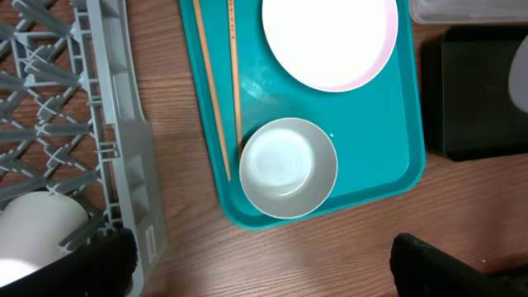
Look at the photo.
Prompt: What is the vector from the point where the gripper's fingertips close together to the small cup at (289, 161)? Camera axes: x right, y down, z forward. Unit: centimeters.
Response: (3.3, -1.8, 26.4)

